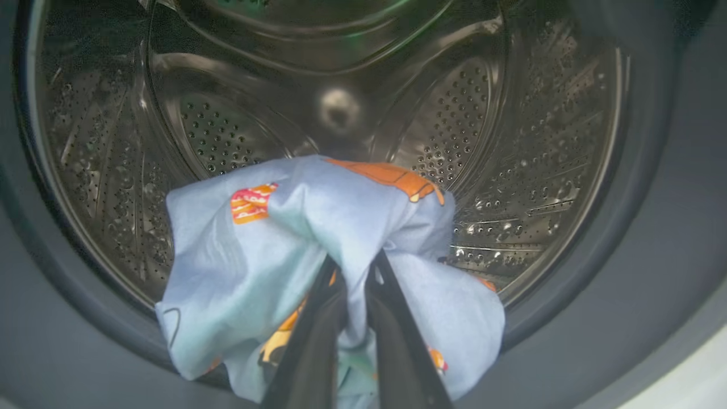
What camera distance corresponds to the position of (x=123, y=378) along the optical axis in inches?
6.19

